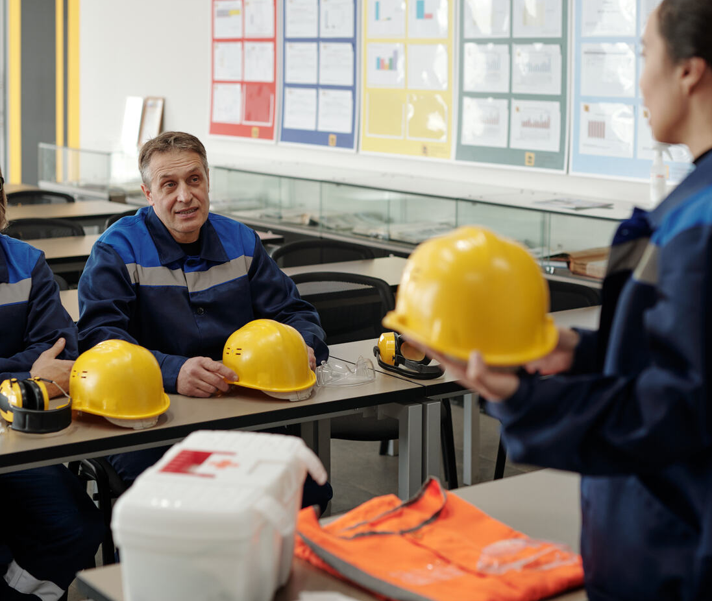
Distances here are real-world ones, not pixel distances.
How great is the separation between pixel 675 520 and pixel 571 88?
4157 mm

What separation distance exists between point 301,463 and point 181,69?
6858 millimetres

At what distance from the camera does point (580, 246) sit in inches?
158

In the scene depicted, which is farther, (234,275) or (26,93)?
(26,93)

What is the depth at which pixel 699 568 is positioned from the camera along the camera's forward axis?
43.8 inches

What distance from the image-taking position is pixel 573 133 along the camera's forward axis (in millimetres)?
5038

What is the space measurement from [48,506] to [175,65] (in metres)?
5.99

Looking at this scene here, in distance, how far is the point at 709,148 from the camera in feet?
3.72

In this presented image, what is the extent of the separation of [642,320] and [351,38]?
17.7ft

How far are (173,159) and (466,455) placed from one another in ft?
4.54

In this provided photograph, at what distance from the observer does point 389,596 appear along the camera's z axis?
136cm

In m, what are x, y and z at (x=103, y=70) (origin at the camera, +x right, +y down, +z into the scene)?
(-2.26, -2.06, 8.84)

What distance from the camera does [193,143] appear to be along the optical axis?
2841mm

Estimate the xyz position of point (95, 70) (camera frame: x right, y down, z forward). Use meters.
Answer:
(-2.36, -2.08, 8.96)

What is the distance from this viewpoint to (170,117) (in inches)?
312

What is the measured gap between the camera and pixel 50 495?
2.39 metres

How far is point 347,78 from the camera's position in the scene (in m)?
6.32

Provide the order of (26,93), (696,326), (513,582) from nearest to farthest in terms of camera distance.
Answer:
(696,326) < (513,582) < (26,93)

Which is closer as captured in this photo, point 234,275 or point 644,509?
point 644,509

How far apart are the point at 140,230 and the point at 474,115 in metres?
3.17

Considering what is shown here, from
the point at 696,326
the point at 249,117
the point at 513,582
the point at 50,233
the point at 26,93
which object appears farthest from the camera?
the point at 26,93

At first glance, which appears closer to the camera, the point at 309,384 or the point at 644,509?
the point at 644,509

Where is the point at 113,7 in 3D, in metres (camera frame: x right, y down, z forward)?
(-2.10, -2.54, 8.56)
